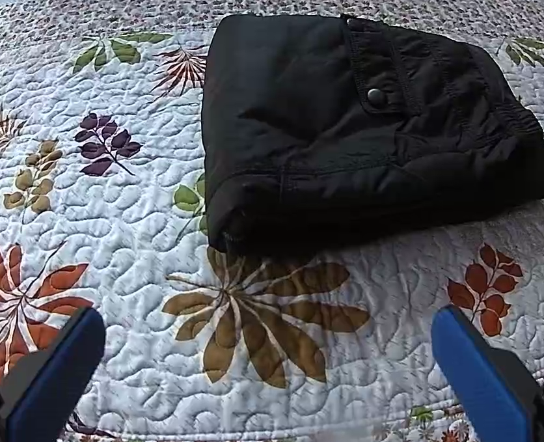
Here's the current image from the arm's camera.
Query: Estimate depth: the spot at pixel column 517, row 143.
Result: 11.3 in from the camera.
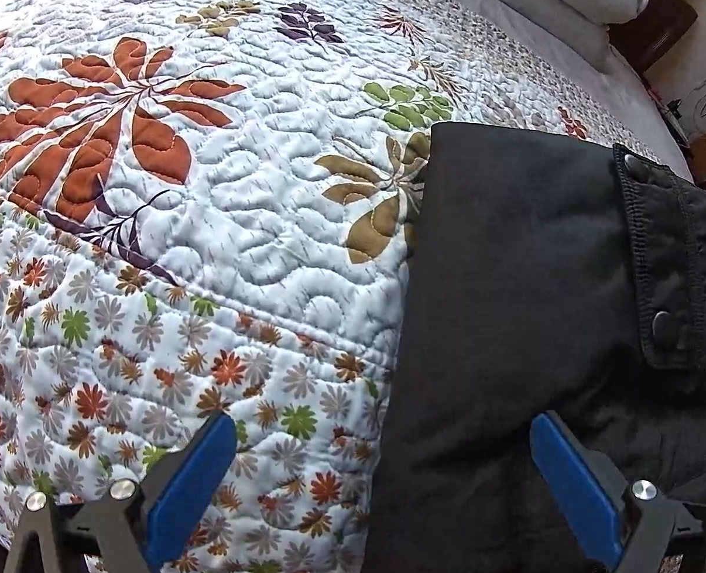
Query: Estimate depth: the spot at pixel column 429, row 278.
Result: 6.0 in from the camera.
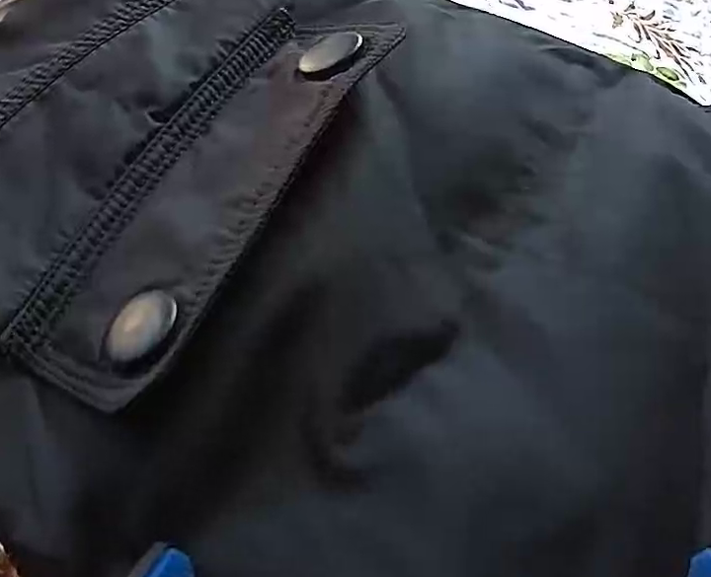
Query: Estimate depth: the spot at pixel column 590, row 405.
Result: 5.0 in from the camera.
